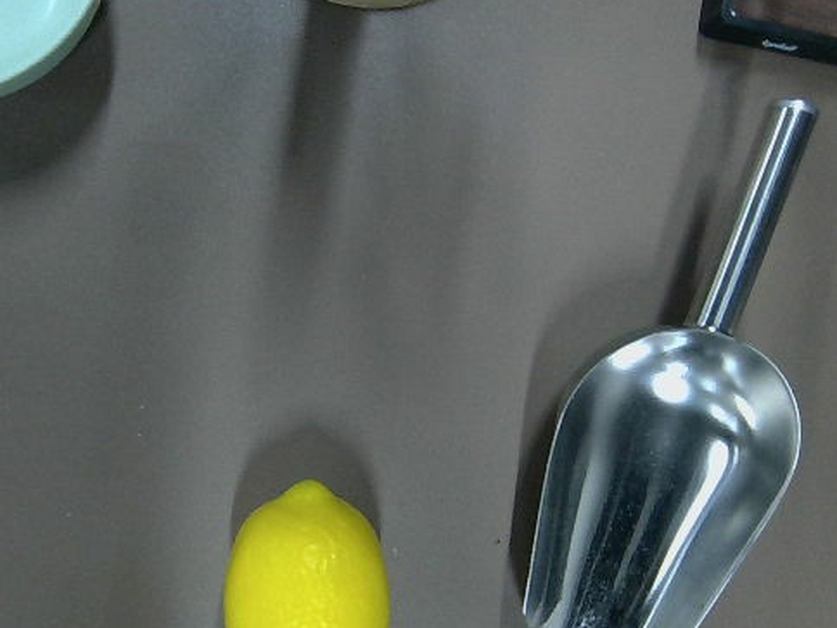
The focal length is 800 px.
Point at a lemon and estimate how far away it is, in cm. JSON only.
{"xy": [306, 589], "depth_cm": 28.5}
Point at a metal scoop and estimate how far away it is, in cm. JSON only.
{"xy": [675, 447], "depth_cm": 32.8}
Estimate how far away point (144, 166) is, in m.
0.346
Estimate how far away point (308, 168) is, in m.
0.351
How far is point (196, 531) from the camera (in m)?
0.345
